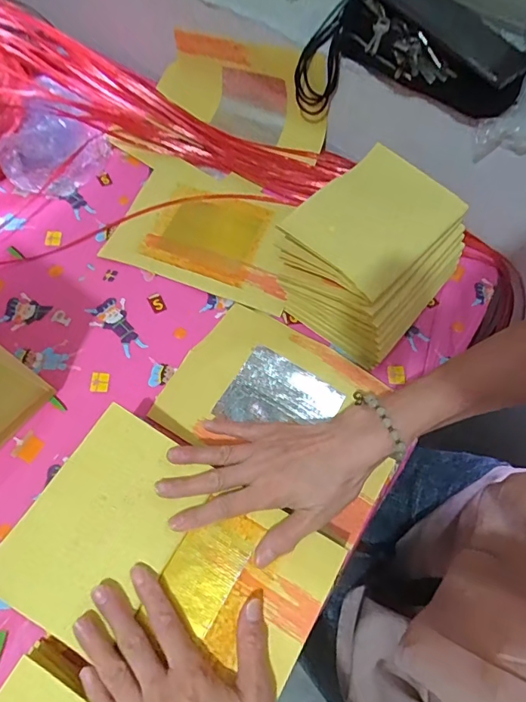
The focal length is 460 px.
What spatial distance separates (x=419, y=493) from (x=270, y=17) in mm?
611

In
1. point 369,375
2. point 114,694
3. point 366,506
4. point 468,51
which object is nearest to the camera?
point 114,694

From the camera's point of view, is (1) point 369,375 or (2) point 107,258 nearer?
(1) point 369,375

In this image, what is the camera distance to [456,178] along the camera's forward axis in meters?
0.522

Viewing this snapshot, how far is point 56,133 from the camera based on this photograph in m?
0.567

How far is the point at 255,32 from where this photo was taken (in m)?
0.568

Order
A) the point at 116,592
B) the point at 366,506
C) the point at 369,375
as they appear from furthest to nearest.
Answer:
the point at 369,375 > the point at 366,506 > the point at 116,592

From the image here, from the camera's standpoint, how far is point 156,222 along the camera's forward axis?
0.563 metres

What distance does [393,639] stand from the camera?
1.454ft

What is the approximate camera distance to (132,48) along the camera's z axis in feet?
2.352

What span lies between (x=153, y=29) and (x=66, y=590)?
2.365ft

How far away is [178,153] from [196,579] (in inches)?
20.48

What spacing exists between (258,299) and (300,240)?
0.121m

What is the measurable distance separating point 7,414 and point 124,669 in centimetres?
22.6

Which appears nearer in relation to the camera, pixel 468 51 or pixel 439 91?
pixel 439 91

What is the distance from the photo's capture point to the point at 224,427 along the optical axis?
0.412 m

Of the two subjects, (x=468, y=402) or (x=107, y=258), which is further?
(x=107, y=258)

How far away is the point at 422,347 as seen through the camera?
19.71 inches

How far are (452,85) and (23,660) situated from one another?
2.067 feet

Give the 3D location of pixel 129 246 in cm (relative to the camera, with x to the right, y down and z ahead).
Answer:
(-16.2, -12.6, 55.3)

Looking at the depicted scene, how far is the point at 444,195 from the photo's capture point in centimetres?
44.6

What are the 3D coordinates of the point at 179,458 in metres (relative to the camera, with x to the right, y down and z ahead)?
(-0.071, 0.090, 0.385)

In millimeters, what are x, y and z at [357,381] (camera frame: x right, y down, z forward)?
(96, 31, 462)
